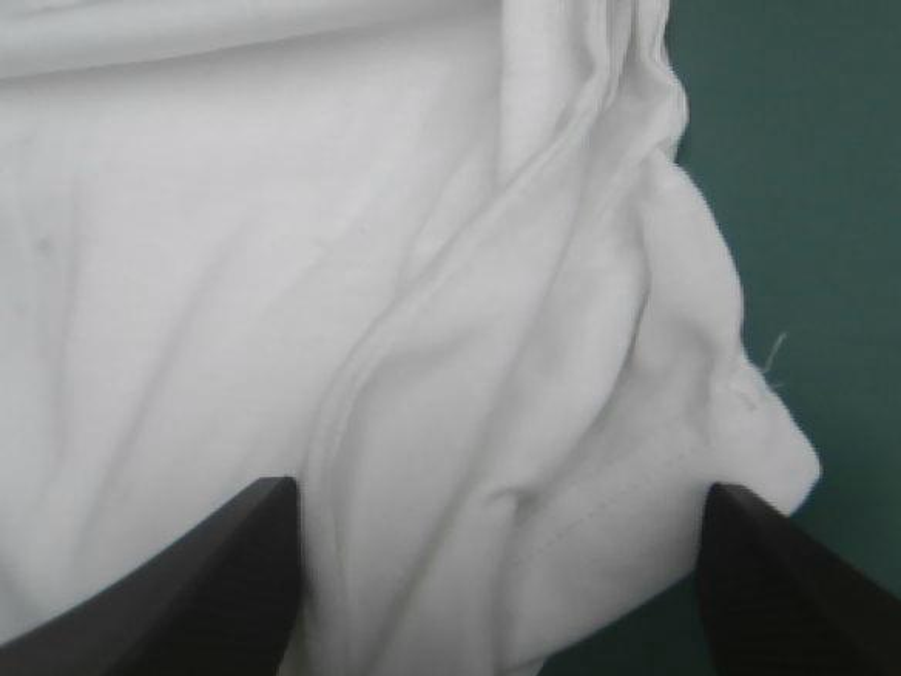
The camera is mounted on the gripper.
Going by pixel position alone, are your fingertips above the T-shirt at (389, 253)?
no
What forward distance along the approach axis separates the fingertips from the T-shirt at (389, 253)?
4.7 centimetres
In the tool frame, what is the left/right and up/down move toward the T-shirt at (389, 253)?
left by 2.2 centimetres, up by 3.4 centimetres
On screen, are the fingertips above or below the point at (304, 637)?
above
